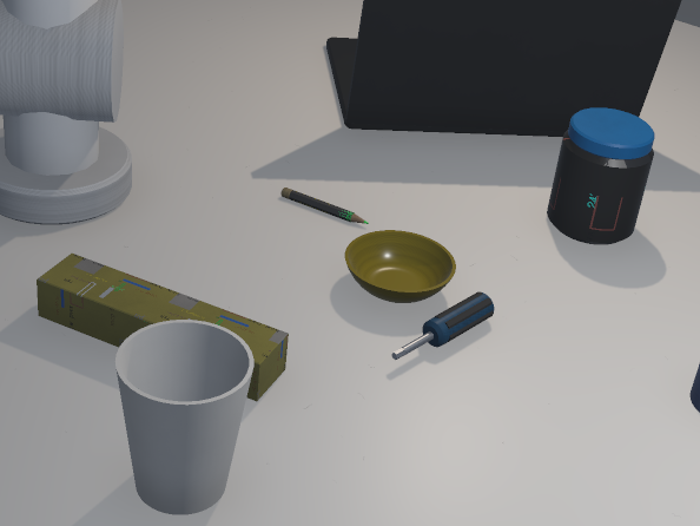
depth of the laptop seen at [500, 46]:
1226 mm
depth at the spot at pixel [534, 400]:
941 mm
depth at the screwdriver seen at [451, 323]:
977 mm
the jar seen at [601, 176] distance from viewpoint:
1097 mm
estimated depth of the spot at pixel [487, 303]:
1006 mm
the spot at pixel [321, 150] distance from viewpoint:
1242 mm
